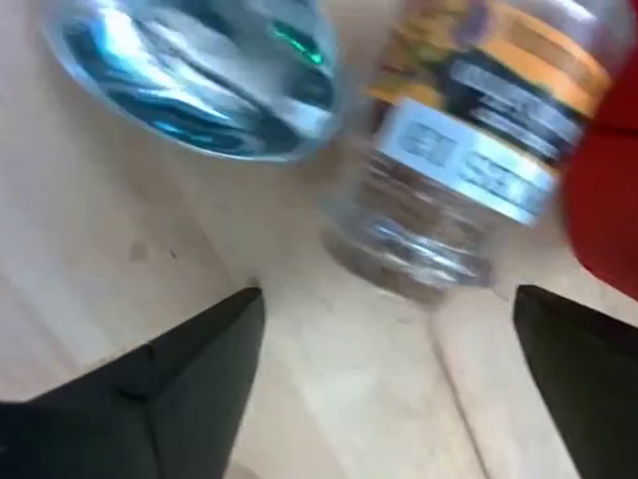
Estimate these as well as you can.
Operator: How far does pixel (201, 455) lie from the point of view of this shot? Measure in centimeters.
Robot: 7.6 cm.
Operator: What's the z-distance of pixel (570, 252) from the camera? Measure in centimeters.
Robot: 11.1 cm.
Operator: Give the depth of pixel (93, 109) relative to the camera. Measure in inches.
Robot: 3.7 in.
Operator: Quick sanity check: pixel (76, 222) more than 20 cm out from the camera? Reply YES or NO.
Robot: NO.
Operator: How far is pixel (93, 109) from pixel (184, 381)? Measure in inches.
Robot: 2.4 in.
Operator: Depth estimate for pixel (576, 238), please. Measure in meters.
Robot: 0.107 m.
